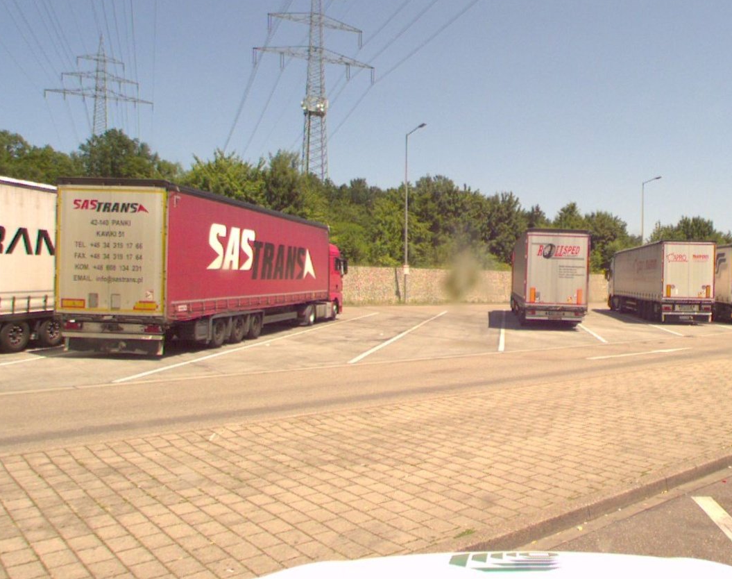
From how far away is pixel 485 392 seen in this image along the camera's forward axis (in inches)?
365

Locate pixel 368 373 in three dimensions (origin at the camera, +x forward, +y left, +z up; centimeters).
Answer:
(1368, -17, -165)

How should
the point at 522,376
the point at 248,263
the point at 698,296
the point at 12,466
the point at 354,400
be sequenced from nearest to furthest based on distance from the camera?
the point at 12,466 < the point at 354,400 < the point at 522,376 < the point at 248,263 < the point at 698,296

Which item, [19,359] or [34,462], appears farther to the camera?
[19,359]

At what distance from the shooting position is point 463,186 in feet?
201

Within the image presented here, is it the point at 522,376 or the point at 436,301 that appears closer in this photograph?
the point at 522,376

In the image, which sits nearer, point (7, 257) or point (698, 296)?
point (7, 257)

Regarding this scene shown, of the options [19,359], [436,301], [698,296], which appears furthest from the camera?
[436,301]

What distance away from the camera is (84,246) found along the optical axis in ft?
54.5

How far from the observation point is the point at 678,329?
87.6 ft

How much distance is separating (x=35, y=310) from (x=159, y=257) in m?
4.56

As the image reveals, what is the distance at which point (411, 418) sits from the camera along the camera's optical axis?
25.4 feet

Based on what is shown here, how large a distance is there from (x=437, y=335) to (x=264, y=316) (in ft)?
18.9

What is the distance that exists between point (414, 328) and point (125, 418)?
18.4 metres

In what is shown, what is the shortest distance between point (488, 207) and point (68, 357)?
46111 millimetres

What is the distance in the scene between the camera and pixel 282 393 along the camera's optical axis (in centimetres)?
1098

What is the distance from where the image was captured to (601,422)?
7.08 m

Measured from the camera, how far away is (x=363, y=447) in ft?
20.8

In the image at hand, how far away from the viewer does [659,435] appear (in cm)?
641

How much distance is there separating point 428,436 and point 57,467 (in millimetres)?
3157

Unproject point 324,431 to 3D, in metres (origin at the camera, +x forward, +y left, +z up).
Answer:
(7.13, 0.35, -1.44)

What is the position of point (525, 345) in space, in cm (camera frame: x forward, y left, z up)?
(2005, -501, -170)

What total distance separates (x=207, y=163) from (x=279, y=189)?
5.32 m
